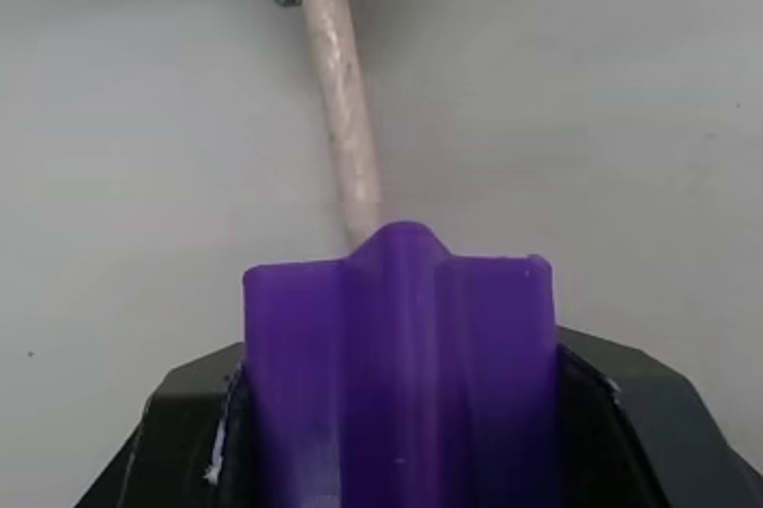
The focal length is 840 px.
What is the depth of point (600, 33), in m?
0.118
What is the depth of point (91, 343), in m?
0.104
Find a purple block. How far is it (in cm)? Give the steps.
Pixel: (402, 358)
Edge pixels: (251, 385), (554, 377)
Size in pixels = √((554 − 251)² + (385 − 377)²) = 303 px
Physical size ≈ 2.9 cm
Distance from the camera = focal length × physical size ÷ size in pixels = 840 × 2.9 ÷ 303 = 8.0 cm
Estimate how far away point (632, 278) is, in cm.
10.4
